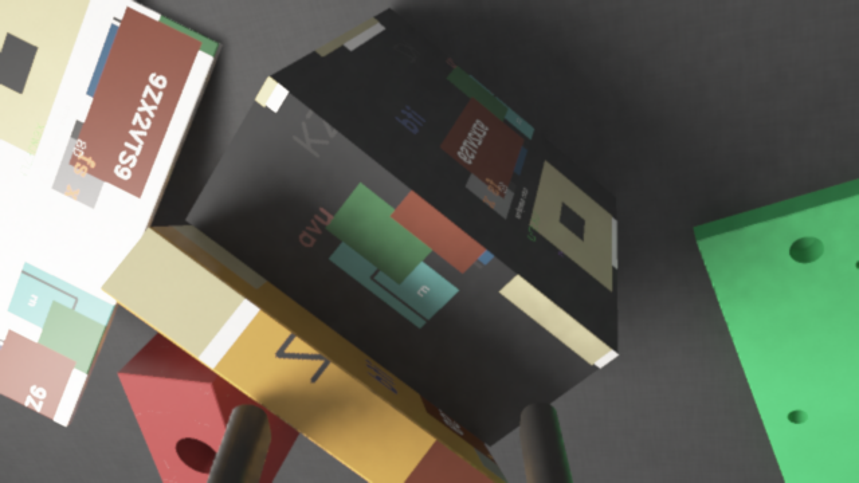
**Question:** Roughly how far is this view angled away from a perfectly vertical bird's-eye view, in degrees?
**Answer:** 33°

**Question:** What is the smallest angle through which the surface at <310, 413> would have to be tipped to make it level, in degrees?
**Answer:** 35°

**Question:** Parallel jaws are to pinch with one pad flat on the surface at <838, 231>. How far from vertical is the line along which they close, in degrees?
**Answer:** 0°

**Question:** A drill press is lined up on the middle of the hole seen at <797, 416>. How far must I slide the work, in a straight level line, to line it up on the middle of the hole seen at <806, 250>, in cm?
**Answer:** 8.6 cm

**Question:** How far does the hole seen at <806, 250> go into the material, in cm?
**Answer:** 1.1 cm

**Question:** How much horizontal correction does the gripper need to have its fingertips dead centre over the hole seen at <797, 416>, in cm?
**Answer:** 17.1 cm

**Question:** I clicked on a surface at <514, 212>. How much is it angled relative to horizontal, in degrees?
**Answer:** 90°

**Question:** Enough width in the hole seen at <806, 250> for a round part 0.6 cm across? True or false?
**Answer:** true

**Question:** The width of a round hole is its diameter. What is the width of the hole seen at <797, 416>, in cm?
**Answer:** 0.8 cm

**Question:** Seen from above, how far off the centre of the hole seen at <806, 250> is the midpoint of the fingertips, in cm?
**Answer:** 12.6 cm

